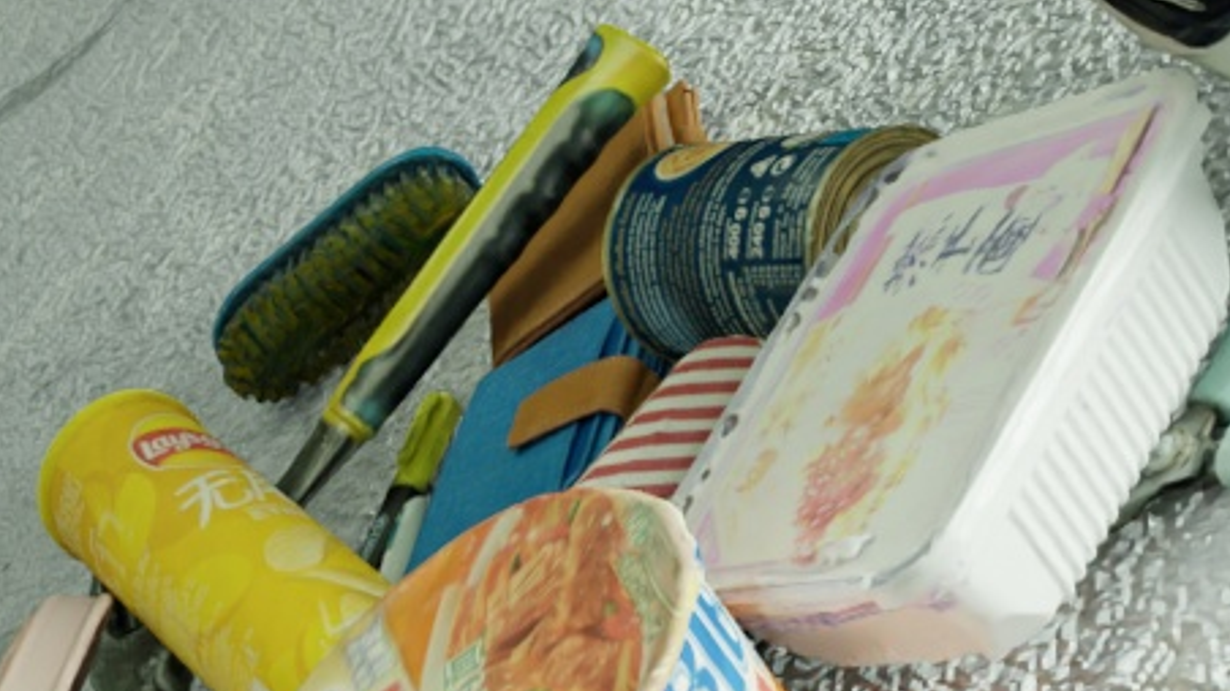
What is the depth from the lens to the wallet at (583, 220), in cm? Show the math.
Edge pixels: (699, 101), (494, 362)
True size across the view ≈ 13.0 cm
Apparent size = √((699 - 494)² + (362 - 101)²) = 332 px
Focal length ≈ 2500 px
Distance from the camera = focal length × true size / apparent size = 2500 × 13.0 / 332 = 97.9 cm
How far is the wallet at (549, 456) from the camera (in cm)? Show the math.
Edge pixels: (424, 518), (660, 364)
True size across the view ≈ 10.0 cm
Apparent size = √((660 - 424)² + (518 - 364)²) = 282 px
Distance from the camera = focal length × true size / apparent size = 2500 × 10.0 / 282 = 88.7 cm
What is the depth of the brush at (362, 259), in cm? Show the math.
Edge pixels: (460, 154), (229, 387)
True size across the view ≈ 14.6 cm
Apparent size = √((460 - 229)² + (387 - 154)²) = 328 px
Distance from the camera = focal length × true size / apparent size = 2500 × 14.6 / 328 = 111.3 cm
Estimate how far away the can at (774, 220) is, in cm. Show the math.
Edge pixels: (862, 128), (662, 359)
True size across the view ≈ 9.9 cm
Apparent size = √((862 - 662)² + (359 - 128)²) = 306 px
Distance from the camera = focal length × true size / apparent size = 2500 × 9.9 / 306 = 80.9 cm
